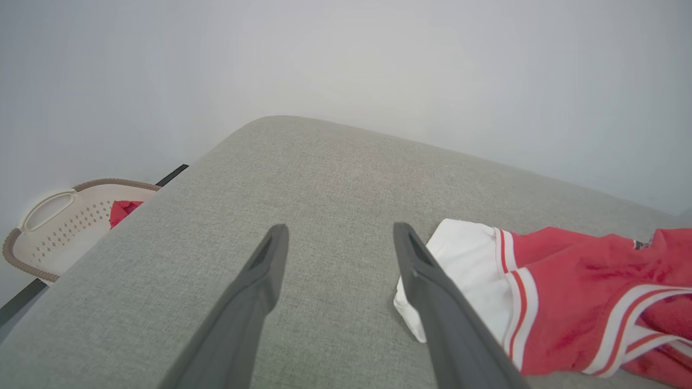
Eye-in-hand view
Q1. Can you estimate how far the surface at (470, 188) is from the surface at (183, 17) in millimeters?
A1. 706 millimeters

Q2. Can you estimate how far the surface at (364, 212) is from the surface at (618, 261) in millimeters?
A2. 215 millimeters

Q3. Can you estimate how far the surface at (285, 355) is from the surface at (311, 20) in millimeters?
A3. 594 millimeters

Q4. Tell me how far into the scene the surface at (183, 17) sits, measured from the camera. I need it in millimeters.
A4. 574 millimeters

